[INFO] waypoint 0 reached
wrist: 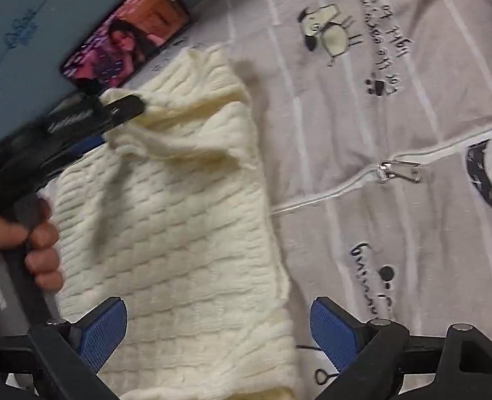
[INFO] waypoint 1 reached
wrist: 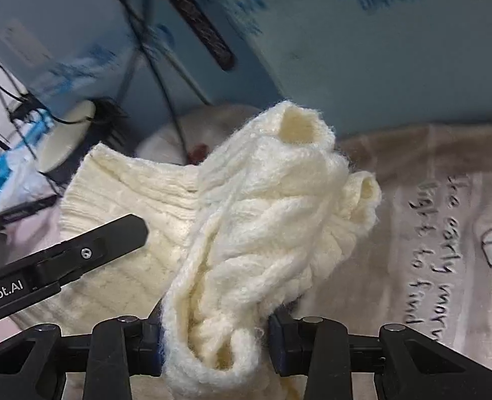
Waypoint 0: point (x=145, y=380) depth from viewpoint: 8.9 inches.
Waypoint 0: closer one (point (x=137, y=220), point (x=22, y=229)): Point (x=22, y=229).
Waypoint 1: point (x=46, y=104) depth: 20.7 inches.
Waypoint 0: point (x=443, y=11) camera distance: 8.0 inches.
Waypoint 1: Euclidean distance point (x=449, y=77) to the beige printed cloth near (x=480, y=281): 4.0 inches.
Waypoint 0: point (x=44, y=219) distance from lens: 8.6 inches.
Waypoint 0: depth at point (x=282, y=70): 10.2 inches.
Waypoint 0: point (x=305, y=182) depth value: 8.9 inches.
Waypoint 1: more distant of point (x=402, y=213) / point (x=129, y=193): Point (x=402, y=213).
